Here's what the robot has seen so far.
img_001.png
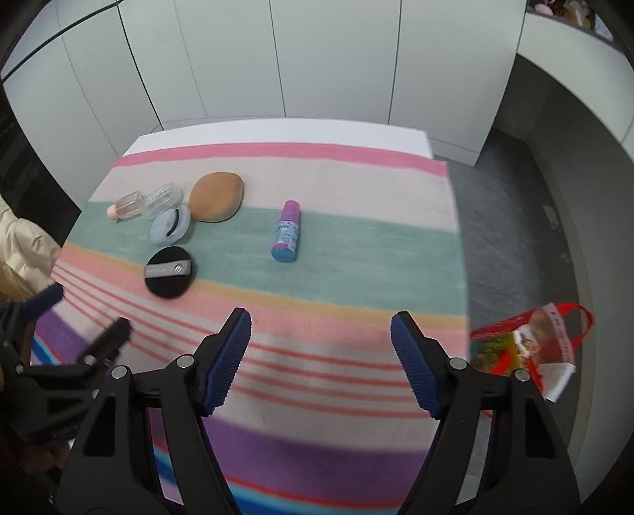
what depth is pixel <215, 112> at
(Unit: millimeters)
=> 1066mm.
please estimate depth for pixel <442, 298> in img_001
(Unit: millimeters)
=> 183mm.
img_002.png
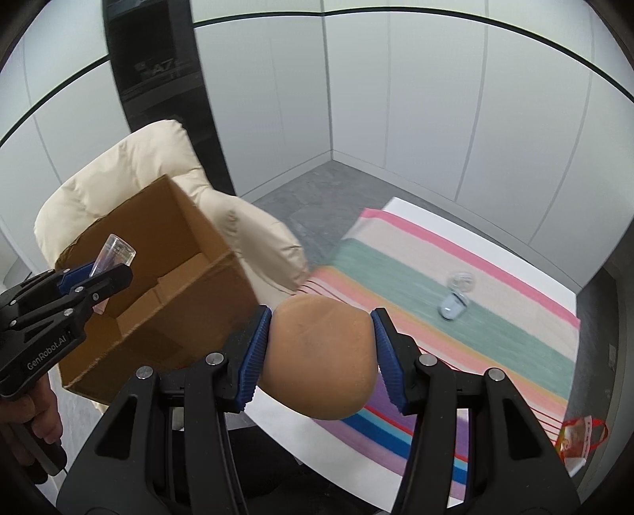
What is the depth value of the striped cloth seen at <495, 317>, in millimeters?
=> 334mm.
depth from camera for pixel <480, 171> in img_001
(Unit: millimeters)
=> 917mm.
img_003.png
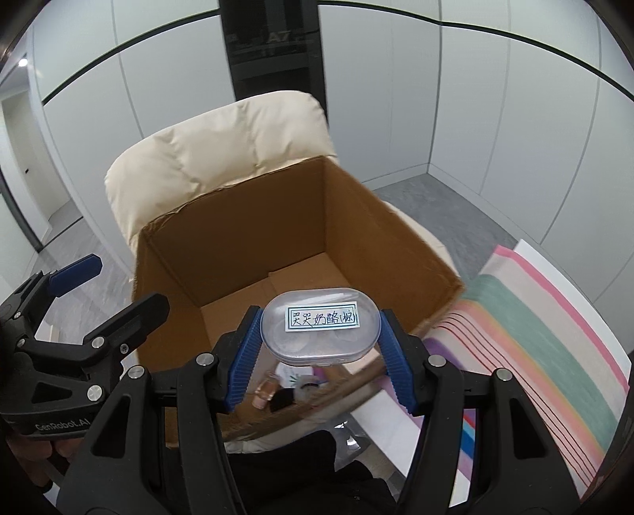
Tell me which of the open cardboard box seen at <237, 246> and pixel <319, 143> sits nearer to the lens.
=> The open cardboard box seen at <237, 246>.
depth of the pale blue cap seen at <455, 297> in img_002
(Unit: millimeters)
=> 357mm.
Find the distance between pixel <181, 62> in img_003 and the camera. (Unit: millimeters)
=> 549mm.
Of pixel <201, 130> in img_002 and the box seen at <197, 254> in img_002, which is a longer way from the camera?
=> Pixel <201, 130> in img_002.
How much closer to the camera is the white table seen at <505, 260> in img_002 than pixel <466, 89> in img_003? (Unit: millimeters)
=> 501mm.
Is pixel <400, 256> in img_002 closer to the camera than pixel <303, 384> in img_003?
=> No.
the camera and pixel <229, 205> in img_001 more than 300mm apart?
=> No.
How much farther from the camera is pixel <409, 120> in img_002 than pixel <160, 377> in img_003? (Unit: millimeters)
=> 991mm.
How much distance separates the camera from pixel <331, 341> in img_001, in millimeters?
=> 172mm.
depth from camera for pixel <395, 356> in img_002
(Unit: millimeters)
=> 81mm.
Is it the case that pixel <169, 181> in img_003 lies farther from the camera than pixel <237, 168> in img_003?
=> No.
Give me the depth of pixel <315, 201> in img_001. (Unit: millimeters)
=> 240mm.
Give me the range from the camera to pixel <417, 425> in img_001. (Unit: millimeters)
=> 133mm.
